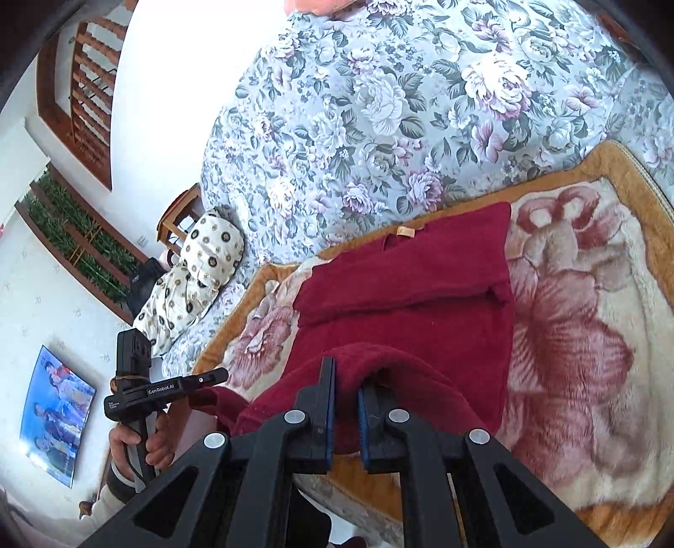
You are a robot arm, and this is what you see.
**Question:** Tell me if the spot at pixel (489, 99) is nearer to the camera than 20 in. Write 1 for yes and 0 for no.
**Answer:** 1

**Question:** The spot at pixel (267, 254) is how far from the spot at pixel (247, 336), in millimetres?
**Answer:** 308

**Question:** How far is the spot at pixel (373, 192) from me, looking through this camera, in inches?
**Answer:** 19.8

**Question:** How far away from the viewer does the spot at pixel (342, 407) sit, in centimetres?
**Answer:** 10.3

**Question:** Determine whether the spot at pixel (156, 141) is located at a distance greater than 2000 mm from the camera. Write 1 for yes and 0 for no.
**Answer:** 0

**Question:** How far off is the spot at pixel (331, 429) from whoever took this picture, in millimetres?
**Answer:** 75

